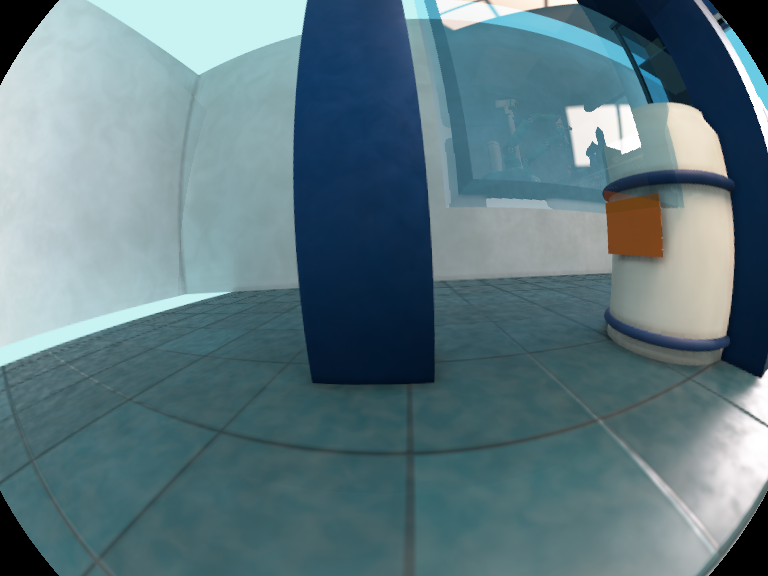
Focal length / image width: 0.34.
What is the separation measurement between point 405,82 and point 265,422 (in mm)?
674

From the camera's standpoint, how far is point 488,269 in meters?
2.097

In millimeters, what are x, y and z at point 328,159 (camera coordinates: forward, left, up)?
(442, 104, 240)

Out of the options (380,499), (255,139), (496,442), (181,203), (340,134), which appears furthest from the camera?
(181,203)

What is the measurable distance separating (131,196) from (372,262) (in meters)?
2.711

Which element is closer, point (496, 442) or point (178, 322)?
point (496, 442)

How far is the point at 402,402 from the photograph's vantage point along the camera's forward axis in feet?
1.392

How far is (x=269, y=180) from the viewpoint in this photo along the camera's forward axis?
2133 millimetres

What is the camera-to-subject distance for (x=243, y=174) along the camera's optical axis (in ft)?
7.027

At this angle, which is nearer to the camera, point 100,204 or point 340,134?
point 340,134

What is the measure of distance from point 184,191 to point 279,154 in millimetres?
1293

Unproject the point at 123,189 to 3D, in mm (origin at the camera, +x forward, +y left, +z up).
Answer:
(1417, 2386, 902)

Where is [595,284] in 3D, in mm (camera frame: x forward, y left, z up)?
(1418, -1484, 25)

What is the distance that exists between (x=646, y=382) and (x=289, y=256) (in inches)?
94.14

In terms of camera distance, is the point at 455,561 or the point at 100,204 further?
the point at 100,204

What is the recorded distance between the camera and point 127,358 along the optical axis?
552 mm

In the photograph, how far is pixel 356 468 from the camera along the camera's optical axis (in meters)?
0.270

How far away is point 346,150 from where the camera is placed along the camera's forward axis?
43.7cm

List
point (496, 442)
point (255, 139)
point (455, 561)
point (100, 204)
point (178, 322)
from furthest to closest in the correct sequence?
point (255, 139), point (100, 204), point (178, 322), point (496, 442), point (455, 561)

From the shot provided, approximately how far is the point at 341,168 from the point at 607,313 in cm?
81.3

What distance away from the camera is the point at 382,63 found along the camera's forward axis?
1.319ft

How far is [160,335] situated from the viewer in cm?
82.8

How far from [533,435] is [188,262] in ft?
10.364
